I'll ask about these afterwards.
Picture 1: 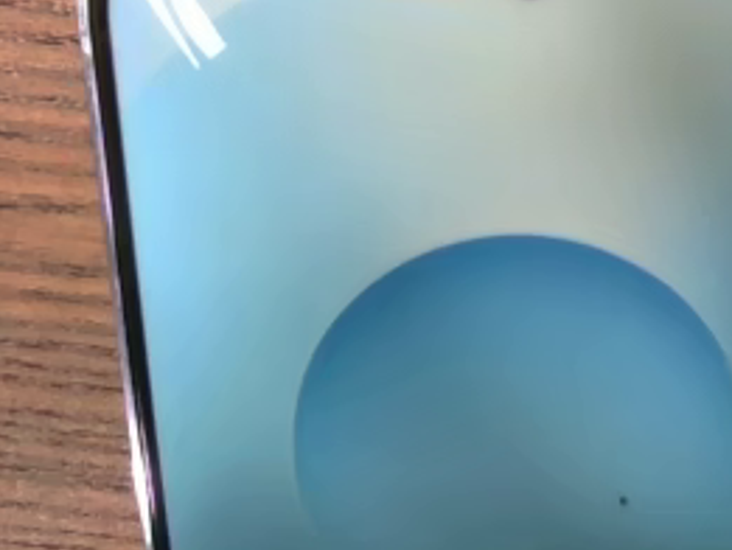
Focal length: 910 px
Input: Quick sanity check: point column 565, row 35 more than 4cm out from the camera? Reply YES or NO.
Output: YES.
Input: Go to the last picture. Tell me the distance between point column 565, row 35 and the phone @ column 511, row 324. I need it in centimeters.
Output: About 2.3cm.
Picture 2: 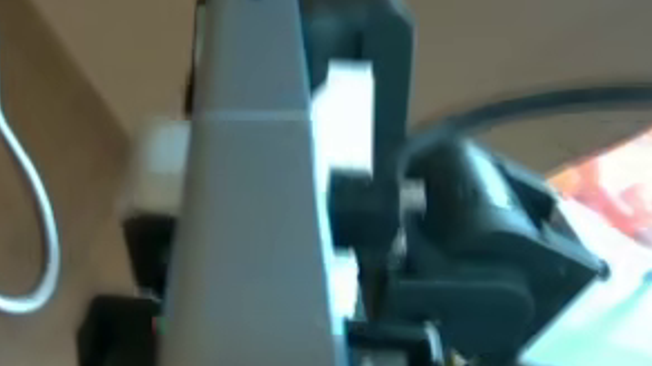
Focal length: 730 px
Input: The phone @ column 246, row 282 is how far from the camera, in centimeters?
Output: About 6.8cm.
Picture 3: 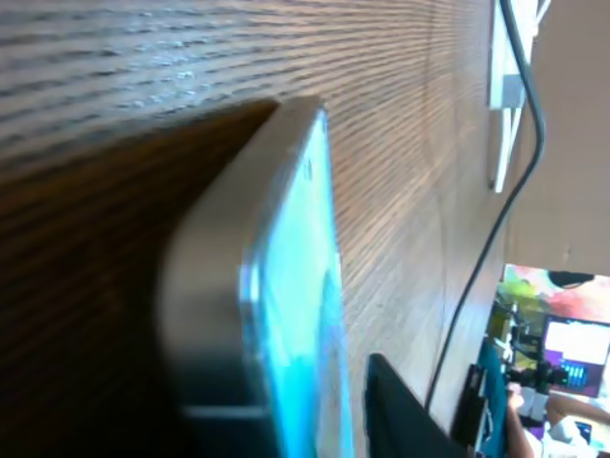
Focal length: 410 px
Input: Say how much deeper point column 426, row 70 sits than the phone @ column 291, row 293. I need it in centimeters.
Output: About 11.7cm.
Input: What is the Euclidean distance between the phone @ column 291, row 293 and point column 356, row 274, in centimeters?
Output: About 8.6cm.
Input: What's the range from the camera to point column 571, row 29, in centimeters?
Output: About 64.0cm.
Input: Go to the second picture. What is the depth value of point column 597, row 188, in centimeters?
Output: About 250.0cm.
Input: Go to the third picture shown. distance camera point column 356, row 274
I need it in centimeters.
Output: About 13.7cm.
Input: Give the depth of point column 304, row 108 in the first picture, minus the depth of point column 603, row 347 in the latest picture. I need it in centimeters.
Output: -198.2cm.
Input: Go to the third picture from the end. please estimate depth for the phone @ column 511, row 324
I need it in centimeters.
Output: About 7.3cm.
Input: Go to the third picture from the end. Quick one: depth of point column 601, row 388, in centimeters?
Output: About 7.3cm.
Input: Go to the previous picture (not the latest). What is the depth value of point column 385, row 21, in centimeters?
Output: About 23.1cm.
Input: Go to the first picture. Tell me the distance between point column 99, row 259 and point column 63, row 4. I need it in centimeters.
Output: About 2.3cm.
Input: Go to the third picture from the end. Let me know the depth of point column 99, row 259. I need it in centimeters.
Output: About 9.2cm.
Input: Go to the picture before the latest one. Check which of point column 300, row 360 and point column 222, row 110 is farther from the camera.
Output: Point column 222, row 110.
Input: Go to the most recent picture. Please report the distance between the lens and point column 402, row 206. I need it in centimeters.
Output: About 17.0cm.
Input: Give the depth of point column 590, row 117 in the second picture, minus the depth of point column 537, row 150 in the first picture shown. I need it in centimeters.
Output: 81.9cm.
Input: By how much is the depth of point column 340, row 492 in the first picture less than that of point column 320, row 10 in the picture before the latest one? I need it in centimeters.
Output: 14.4cm.
